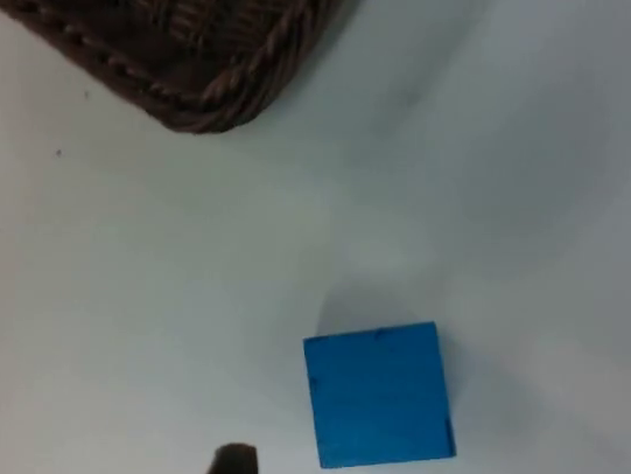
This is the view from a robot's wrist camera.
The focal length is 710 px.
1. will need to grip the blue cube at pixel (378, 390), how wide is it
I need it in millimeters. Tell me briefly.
49 mm or so.
